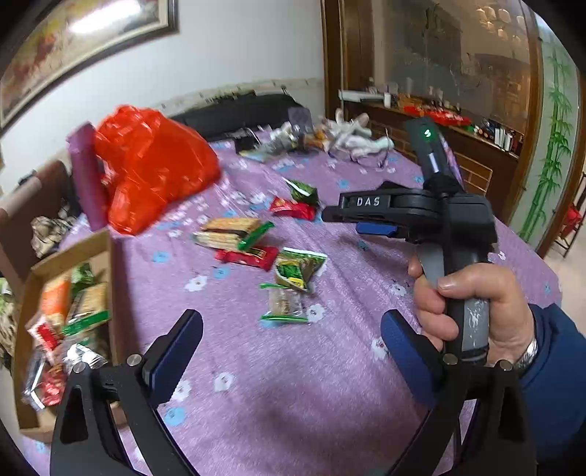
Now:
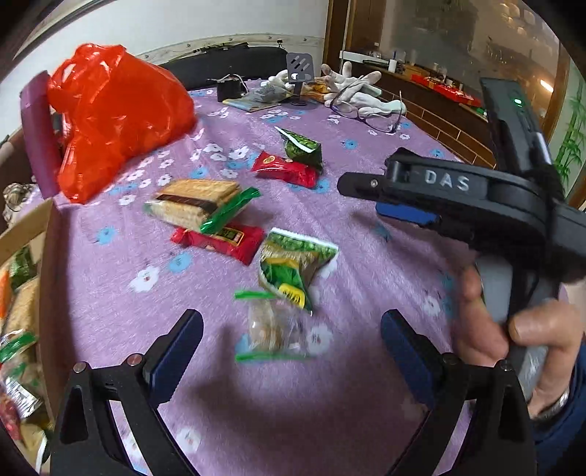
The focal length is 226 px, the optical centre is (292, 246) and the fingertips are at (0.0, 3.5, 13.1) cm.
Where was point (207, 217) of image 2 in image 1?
[241, 240]
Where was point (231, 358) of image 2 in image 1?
[257, 324]
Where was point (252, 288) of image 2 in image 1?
[271, 283]
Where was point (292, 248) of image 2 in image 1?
[297, 257]
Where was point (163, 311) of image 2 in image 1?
[210, 301]
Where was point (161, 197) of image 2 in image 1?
[206, 230]
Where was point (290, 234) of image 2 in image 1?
[296, 250]
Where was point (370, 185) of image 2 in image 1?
[338, 213]
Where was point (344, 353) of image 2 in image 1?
[332, 320]
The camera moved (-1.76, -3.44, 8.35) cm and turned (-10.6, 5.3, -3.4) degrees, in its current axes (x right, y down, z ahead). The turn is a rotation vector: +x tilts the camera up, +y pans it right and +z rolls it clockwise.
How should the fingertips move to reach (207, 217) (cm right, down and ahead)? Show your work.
Same point in image 1: (241, 240)
Lens distortion: small
With the camera's turn undone = (241, 240) rotated by (10.6, -5.3, 3.4) degrees = (219, 193)
Disparity in y = 193 - 217 = -24 px
Pixels from centre = 193 - 246 = -53 px
Depth = (focal length * move down - pixels from centre * move ahead) / disparity = (226 * (-3.44) - (-53) * 8.35) / (-24) = (-777.44 - (-442.55)) / (-24) = -334.89 / (-24) = 14.0 cm
Right of the camera ~ -5.5 cm
Down from the camera ~ -1.9 cm
Offset = (right, down, depth) - fingertips = (-5.5, -1.9, 14.0) - (0.0, 3.5, 13.1) = (-5.5, -5.4, 0.9) cm
Between the fingers? no
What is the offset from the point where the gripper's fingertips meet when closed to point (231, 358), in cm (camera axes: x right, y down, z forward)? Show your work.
Same point in image 1: (257, 324)
Lens distortion: too large to triangulate
Depth by eye ~ 12.1 cm
Right of the camera ~ -3.7 cm
Down from the camera ~ 6.8 cm
Offset = (right, down, depth) - fingertips = (-3.7, 6.8, 12.1) - (0.0, 3.5, 13.1) = (-3.7, 3.3, -1.0) cm
Between the fingers? no
